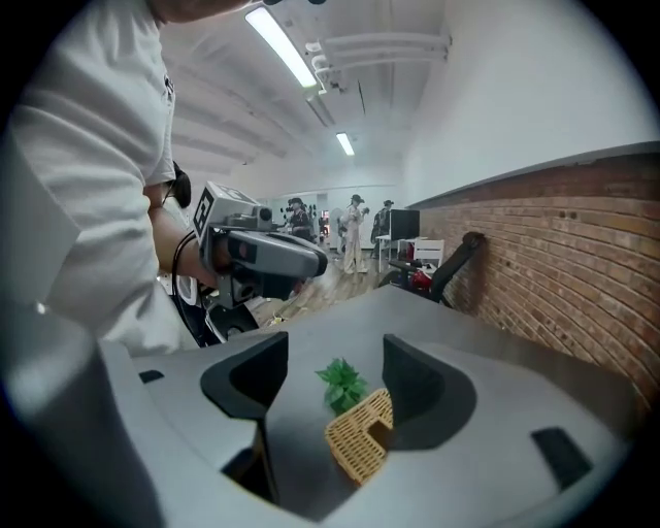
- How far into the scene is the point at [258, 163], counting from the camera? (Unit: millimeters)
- 4901mm
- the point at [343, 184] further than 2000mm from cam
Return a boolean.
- True
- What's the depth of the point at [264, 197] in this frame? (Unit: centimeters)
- 524.7cm
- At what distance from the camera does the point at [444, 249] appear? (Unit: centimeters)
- 188.8cm
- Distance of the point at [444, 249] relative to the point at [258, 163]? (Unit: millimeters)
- 6318mm
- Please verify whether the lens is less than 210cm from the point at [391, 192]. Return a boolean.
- False
